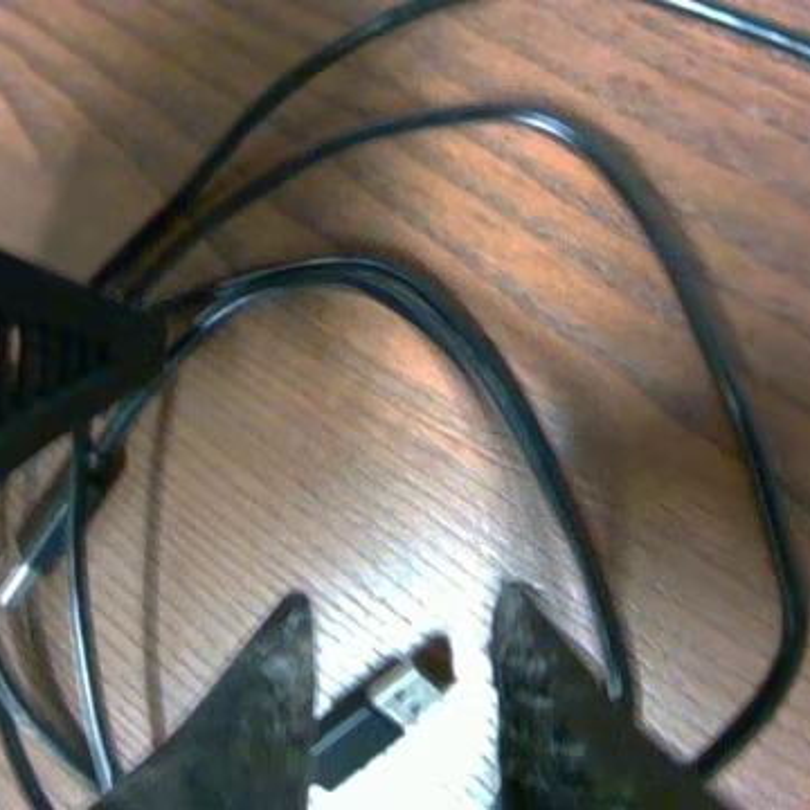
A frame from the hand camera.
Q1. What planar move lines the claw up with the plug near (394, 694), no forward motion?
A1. right: 0.2 cm, down: 5.2 cm

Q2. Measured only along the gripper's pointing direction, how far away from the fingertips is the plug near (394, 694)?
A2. 4.5 cm

